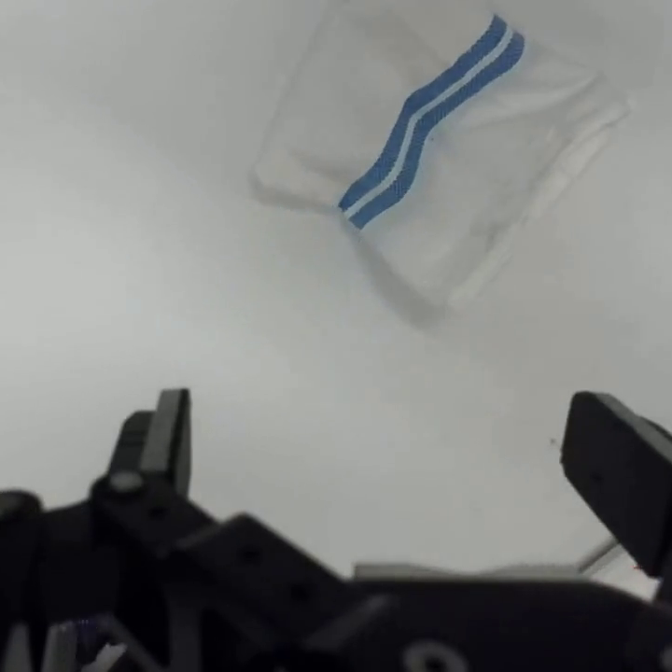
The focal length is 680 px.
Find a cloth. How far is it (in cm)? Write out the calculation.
Pixel: (488, 158)
Edges: (308, 49), (537, 213)
Size in the image = √((537 − 308)² + (213 − 49)²) = 282 px
True size ≈ 15.6 cm
Depth = focal length × true size / size in the image = 680 × 15.6 / 282 = 37.6 cm
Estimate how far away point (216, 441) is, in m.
0.533
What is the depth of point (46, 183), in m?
0.425
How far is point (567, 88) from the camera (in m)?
0.383
